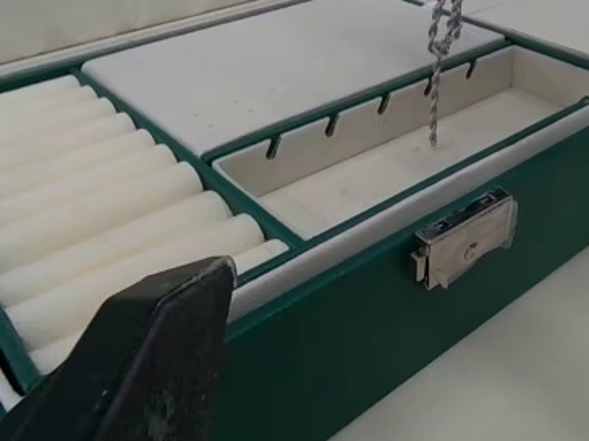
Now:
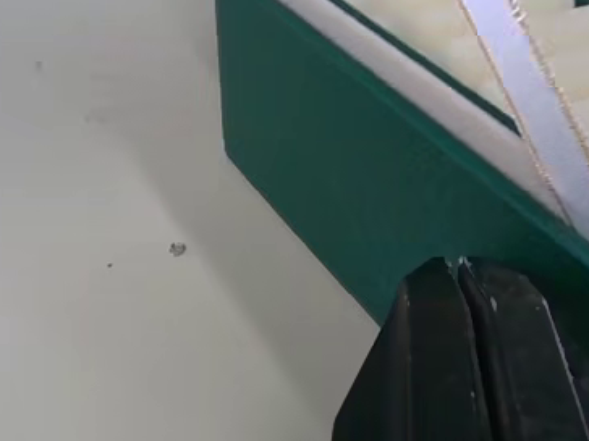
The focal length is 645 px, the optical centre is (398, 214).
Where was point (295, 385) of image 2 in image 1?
out of view
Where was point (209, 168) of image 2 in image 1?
hidden
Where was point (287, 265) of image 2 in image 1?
out of view
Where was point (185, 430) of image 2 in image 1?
out of view
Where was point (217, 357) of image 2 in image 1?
out of view
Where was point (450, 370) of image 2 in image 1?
on the gripper
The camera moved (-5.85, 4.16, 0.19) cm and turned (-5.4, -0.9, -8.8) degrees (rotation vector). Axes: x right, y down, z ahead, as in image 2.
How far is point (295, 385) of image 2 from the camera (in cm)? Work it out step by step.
Match in image 1: out of view, so can't triangulate
Estimated depth ≈ 13.4 cm
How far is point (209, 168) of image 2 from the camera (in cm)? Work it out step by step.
Match in image 1: hidden, so can't triangulate
Estimated depth ≈ 18.3 cm
